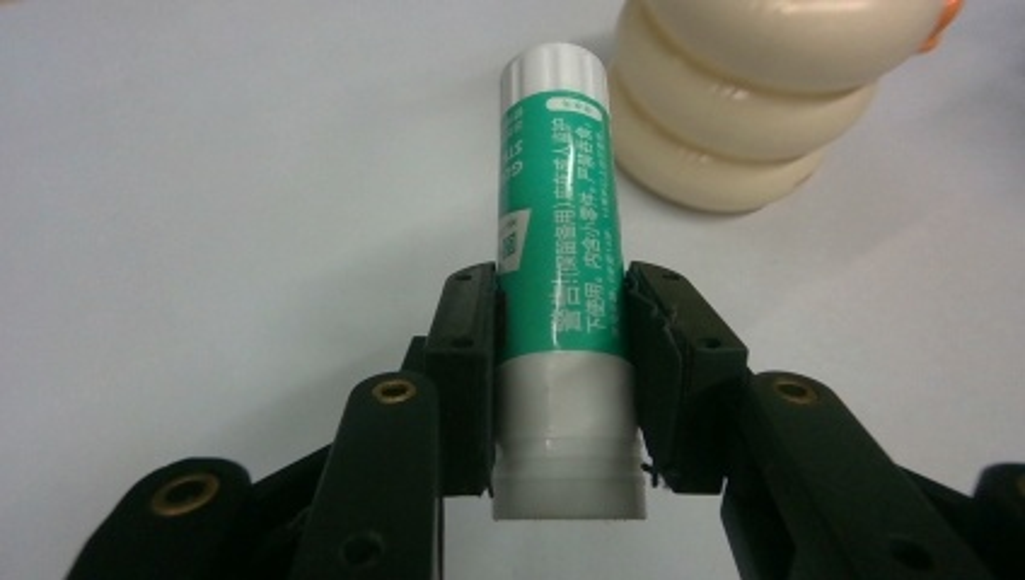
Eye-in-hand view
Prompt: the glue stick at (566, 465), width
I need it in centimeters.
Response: roughly 2.4 cm

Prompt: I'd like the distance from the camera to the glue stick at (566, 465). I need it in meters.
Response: roughly 0.082 m

